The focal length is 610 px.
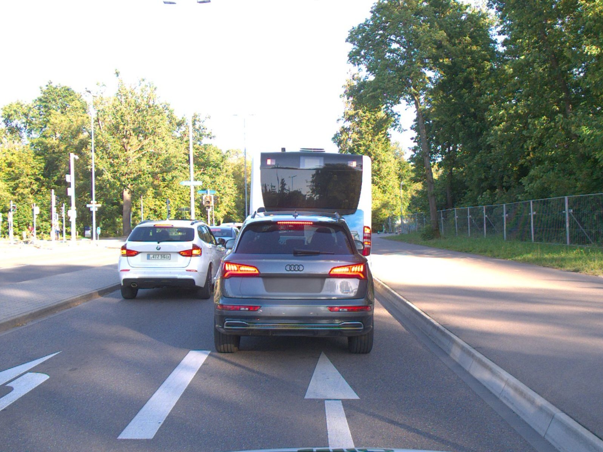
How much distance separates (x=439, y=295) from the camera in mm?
11328

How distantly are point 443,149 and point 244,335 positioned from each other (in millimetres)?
42602

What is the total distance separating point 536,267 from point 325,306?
11.7 metres

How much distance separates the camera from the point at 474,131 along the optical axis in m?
38.5

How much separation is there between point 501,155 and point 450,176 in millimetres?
18227

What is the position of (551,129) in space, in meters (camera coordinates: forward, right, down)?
(28.25, 11.70, -4.32)

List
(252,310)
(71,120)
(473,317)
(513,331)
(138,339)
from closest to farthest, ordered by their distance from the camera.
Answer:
(252,310) → (513,331) → (138,339) → (473,317) → (71,120)

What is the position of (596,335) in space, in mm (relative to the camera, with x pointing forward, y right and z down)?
(7088, 3462, 1223)

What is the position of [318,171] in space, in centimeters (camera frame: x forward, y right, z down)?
(1232, 35, -106)

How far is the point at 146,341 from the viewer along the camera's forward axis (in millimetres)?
7962

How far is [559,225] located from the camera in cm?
2839

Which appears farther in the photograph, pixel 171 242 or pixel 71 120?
pixel 71 120

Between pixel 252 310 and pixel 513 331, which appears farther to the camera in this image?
pixel 513 331

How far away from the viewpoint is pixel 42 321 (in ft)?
31.0

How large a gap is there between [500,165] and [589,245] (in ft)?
47.6

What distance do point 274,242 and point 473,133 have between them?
117 feet

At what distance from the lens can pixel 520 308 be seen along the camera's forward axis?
9.38 meters

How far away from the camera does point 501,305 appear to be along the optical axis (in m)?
9.66

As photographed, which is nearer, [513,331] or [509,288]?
[513,331]

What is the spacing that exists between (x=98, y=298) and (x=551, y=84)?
23.4 metres

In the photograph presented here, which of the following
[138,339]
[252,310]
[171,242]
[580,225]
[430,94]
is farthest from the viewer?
[430,94]

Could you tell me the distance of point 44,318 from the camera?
385 inches

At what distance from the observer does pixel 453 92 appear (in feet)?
142
